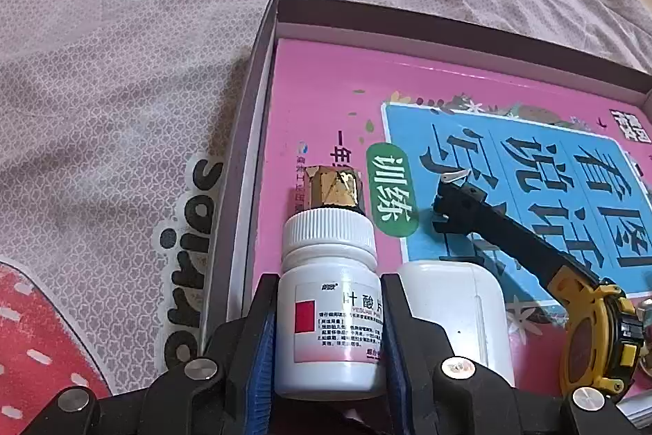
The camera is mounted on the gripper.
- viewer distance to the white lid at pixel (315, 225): 11 centimeters
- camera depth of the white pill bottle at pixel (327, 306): 10 centimeters
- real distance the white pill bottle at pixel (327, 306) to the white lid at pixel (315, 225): 2 centimeters
